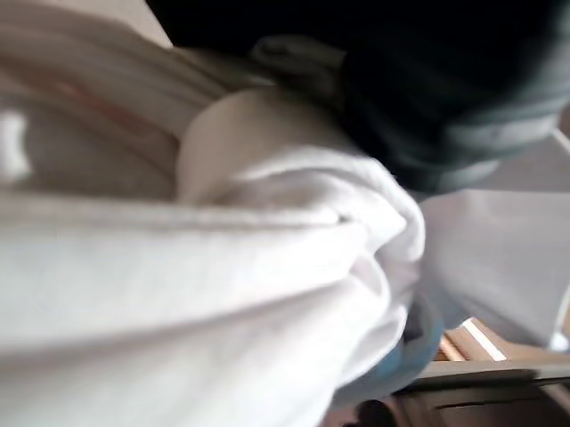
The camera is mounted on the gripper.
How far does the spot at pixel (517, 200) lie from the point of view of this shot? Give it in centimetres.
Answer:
The camera is separated from the spot at pixel (517, 200) by 9.8 centimetres.
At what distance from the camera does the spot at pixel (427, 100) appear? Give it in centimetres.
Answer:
From where the picture was taken, the spot at pixel (427, 100) is about 6.6 centimetres away.
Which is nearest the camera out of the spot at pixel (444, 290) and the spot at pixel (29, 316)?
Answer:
Out of the spot at pixel (444, 290) and the spot at pixel (29, 316), closest to the camera is the spot at pixel (29, 316).
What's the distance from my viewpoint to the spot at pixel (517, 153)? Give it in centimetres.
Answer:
The spot at pixel (517, 153) lies at roughly 7.7 centimetres from the camera.
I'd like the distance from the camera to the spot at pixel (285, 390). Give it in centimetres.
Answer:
The estimated depth of the spot at pixel (285, 390) from the camera is 8.5 centimetres.
